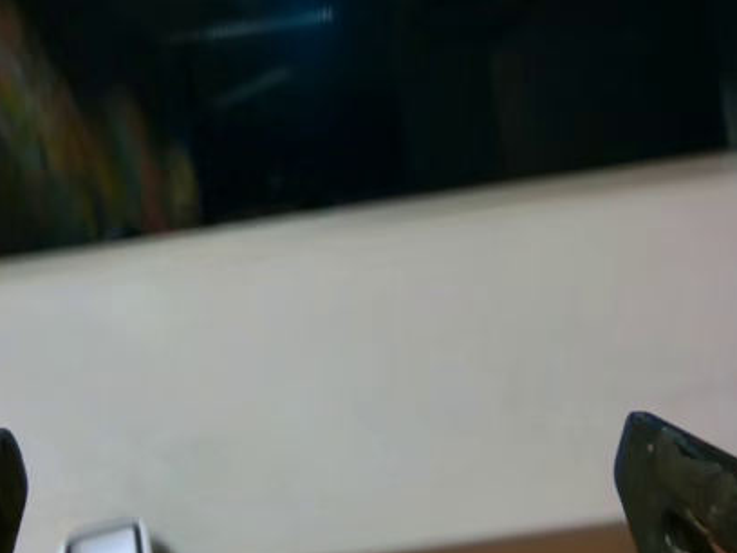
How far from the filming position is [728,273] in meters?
0.655

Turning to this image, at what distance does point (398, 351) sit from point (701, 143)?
15.18 inches

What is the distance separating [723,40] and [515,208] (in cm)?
27.6

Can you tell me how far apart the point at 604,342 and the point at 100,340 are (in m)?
0.541

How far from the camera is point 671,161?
2.113 ft

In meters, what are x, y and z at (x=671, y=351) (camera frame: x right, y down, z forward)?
(0.318, 0.079, 0.656)

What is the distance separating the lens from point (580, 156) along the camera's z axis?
637mm

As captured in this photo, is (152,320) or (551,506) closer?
(152,320)

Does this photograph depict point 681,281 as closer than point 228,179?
No

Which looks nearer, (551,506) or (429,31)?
(429,31)

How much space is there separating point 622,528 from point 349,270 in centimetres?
40.6

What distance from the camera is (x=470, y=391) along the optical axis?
2.109 ft

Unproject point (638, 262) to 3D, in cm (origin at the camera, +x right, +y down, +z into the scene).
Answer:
(28.2, -1.5, 64.7)

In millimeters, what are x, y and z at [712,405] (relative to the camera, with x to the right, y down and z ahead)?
(363, 137, 663)

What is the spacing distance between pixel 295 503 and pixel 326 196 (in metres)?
0.334

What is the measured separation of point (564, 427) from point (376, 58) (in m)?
0.439

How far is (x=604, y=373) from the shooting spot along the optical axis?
65.2cm

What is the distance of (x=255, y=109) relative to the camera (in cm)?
60.7

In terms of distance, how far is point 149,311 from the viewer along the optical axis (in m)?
0.614

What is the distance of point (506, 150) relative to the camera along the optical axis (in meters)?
0.630

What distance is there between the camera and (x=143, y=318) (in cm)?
61.4
